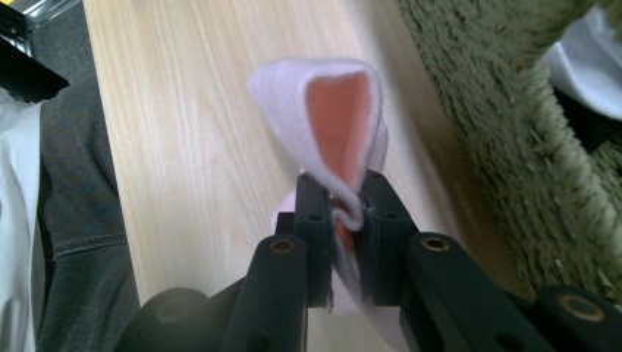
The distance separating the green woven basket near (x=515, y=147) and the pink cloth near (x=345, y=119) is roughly 55 mm.
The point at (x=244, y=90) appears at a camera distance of 188 mm.
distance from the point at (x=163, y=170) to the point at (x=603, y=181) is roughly 221 mm
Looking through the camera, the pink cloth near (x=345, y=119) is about 110 mm away.
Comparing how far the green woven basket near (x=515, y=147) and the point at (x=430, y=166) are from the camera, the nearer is the green woven basket near (x=515, y=147).
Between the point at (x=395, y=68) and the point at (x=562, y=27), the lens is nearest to the point at (x=562, y=27).
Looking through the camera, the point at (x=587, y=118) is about 122 mm away.
